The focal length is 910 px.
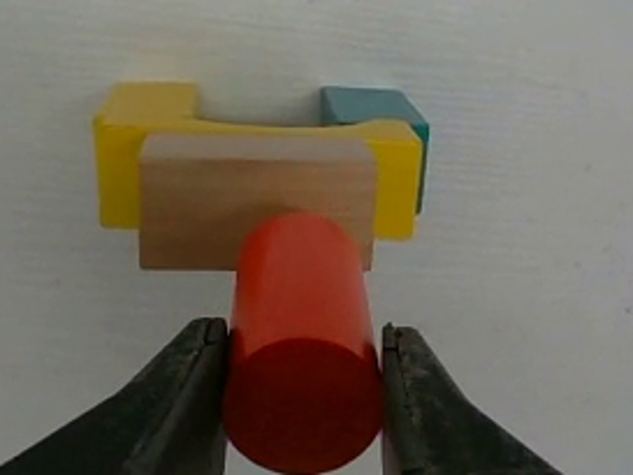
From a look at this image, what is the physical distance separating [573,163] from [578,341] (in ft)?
0.219

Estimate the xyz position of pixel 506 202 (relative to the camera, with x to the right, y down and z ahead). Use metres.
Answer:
(0.063, -0.012, 0.302)

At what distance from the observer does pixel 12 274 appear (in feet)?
0.968

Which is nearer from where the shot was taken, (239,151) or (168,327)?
(239,151)

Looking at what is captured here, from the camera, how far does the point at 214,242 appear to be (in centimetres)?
19.2

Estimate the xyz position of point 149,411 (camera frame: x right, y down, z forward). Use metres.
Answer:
(-0.019, 0.020, 0.104)

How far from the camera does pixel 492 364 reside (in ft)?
1.058

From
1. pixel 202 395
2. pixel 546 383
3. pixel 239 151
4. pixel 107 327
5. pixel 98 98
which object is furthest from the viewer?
pixel 546 383

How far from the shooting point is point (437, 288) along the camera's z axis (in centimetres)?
31.0

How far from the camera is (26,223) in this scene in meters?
0.290

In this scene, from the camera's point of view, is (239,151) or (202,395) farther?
(239,151)

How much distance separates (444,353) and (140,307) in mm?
106

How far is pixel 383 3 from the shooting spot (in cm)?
27.6

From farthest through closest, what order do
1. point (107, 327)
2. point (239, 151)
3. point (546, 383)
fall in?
1. point (546, 383)
2. point (107, 327)
3. point (239, 151)

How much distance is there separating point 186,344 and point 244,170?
0.200 feet

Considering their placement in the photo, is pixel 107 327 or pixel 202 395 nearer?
pixel 202 395

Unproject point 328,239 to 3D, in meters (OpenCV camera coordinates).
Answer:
(0.002, 0.000, 0.170)

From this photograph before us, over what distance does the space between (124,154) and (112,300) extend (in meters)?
0.087

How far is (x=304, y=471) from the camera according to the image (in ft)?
0.448

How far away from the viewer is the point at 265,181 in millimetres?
189

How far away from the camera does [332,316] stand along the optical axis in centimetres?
13.8

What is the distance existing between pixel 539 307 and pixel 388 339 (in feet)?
0.636
